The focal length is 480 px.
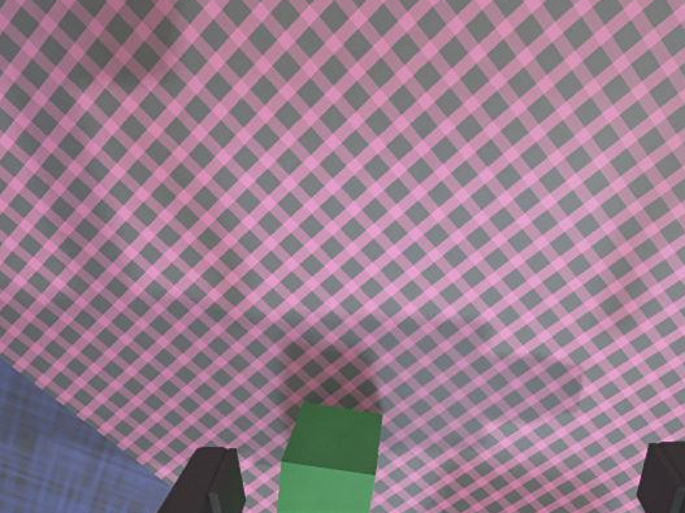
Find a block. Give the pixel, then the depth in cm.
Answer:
(329,473), 14.3 cm

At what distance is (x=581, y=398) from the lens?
15.3 centimetres

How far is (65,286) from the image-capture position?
0.167 m

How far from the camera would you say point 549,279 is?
0.141 m

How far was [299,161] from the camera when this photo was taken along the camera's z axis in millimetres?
141

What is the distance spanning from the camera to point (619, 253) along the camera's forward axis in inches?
5.30

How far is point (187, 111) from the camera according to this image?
14.1cm

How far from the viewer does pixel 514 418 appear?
0.159 m

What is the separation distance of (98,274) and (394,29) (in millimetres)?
117

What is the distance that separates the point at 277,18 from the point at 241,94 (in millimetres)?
22

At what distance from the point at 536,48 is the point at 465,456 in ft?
0.440

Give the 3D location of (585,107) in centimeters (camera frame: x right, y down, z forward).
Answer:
(6.5, -4.0, 12.3)

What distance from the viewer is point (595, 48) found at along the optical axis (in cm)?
11.8

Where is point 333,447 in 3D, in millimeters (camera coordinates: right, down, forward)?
(-2, 59, 150)
